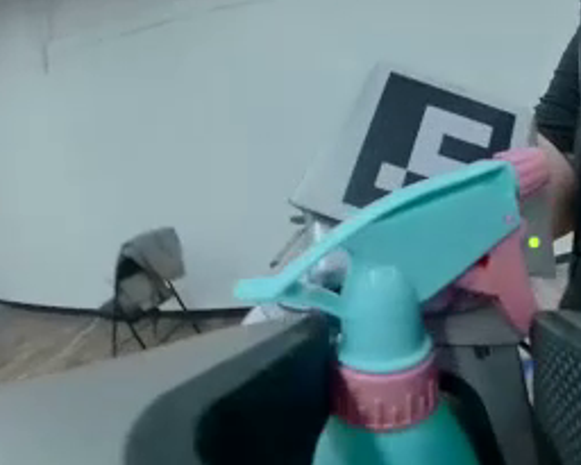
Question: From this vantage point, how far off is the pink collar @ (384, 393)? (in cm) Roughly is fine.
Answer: Roughly 9 centimetres.

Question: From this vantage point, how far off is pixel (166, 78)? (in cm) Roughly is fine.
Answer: Roughly 256 centimetres.

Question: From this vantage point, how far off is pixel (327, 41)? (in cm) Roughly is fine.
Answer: Roughly 213 centimetres.

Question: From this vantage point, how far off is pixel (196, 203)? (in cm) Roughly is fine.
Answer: Roughly 278 centimetres.

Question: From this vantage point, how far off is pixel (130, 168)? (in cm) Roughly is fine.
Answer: Roughly 289 centimetres.

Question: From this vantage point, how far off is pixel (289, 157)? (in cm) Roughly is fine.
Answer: Roughly 245 centimetres.

